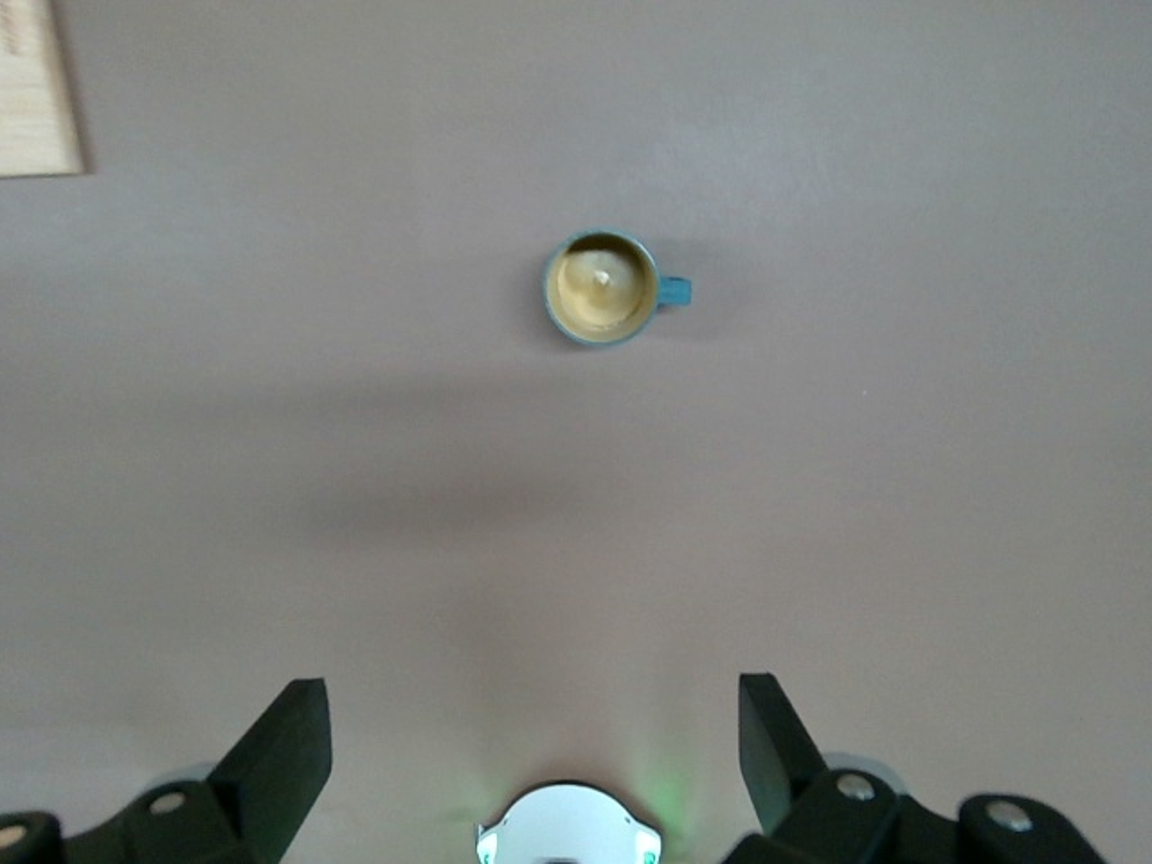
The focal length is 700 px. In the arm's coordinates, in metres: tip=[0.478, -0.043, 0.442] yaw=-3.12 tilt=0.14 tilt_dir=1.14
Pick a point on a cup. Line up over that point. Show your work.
Cup: pixel (605, 288)
Going straight down, the gripper lands at: (594, 378)
Gap right in the picture ≈ 0.010 m
Gap up in the picture ≈ 0.076 m
Picture right, in the arm's axes = (cos(yaw), sin(yaw)) = (cos(-3.12), sin(-3.12)) = (-1.000, -0.022)
Picture up, in the arm's axes = (-sin(yaw), cos(yaw)) = (0.022, -1.000)
Move = gap right × picture right + gap up × picture up = 0.010 × (-1.000, -0.022) + 0.076 × (0.022, -1.000) = (-0.008, -0.076) m
Goal = tip + move = (0.478, -0.043) + (-0.008, -0.076) = (0.470, -0.119) m
Distance to move = √((-0.008)² + (-0.076)²) = 0.076 m
Lined up already (within 0.02 m)? 0.076 ≥ 0.02, so no
